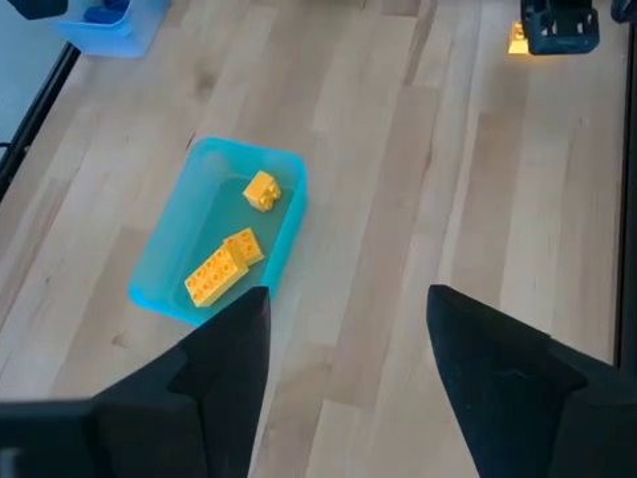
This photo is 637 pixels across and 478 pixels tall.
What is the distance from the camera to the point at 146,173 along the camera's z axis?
532 millimetres

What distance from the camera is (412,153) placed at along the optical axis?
0.49 metres

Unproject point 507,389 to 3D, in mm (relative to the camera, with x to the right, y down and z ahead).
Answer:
(32, 25, 73)

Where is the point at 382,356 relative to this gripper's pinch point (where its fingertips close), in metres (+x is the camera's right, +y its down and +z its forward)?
(0.053, 0.094, 0.306)

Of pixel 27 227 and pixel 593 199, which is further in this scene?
pixel 27 227

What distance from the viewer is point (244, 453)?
8.1 cm

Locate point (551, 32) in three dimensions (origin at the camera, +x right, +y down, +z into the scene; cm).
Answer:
(20.9, -18.5, 38.7)

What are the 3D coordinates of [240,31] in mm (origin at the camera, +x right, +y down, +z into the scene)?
(-108, -288, 593)

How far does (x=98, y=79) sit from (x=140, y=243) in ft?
0.90

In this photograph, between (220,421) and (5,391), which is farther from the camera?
(5,391)

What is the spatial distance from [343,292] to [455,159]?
7.55 inches

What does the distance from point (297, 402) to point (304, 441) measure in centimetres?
3.4

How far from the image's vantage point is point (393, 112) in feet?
1.67

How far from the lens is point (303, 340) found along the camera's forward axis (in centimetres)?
43.3

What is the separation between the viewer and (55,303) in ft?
1.60

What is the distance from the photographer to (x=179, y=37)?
606 millimetres

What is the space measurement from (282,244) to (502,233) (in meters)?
0.22

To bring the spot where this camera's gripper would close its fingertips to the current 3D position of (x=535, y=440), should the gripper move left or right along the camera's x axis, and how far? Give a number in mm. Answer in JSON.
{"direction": "right", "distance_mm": 25}

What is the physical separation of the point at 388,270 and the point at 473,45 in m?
0.30

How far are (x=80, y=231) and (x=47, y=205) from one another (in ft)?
0.23

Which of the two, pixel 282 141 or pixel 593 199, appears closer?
pixel 593 199

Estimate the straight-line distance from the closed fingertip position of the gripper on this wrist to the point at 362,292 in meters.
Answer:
0.34

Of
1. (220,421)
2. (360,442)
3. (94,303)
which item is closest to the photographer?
(220,421)

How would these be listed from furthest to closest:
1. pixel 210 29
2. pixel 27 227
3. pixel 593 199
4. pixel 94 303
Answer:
pixel 210 29 → pixel 27 227 → pixel 94 303 → pixel 593 199

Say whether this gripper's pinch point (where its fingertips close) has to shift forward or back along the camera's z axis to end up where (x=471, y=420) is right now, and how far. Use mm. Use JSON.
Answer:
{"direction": "back", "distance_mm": 22}

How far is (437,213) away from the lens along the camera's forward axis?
0.46m

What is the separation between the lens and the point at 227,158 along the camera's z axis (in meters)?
0.47
